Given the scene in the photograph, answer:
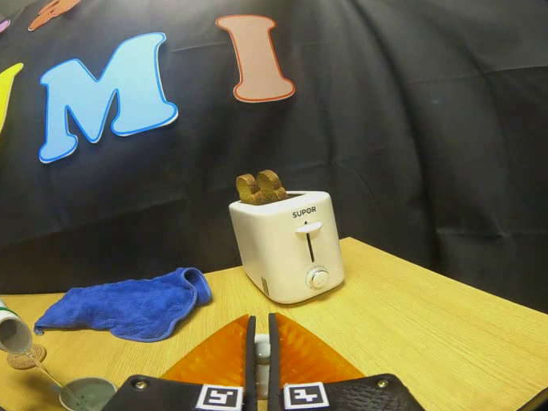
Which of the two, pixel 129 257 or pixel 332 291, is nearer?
pixel 332 291

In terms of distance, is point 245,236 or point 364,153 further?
point 364,153

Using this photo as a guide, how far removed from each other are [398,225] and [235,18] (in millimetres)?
802

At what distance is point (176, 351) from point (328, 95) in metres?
0.745

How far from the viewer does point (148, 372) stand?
0.212 m

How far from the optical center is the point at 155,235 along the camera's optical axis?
544 mm

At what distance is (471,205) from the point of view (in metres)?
0.401

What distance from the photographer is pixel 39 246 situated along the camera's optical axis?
0.440m

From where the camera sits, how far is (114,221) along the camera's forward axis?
508 mm

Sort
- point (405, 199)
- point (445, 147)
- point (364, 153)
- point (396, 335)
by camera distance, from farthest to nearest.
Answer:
point (364, 153) → point (405, 199) → point (445, 147) → point (396, 335)

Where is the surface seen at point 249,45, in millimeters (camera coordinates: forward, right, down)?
(581, -59, -505)

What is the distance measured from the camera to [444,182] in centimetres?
45.7

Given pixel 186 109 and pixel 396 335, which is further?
pixel 186 109

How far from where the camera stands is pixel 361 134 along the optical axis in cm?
62.2

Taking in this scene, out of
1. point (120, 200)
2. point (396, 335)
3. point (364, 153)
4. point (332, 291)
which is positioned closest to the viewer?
point (396, 335)

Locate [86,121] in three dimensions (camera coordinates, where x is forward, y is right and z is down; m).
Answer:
(0.457, -0.441, -0.230)

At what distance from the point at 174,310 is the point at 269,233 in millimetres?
215

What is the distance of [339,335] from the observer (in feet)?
0.839

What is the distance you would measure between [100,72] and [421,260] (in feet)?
3.164

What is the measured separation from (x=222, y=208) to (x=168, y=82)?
38.1 cm

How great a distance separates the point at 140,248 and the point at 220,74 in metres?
0.527

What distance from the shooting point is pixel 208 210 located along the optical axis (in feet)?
1.907

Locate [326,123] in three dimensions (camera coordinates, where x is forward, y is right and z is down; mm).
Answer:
(665, 147, -256)
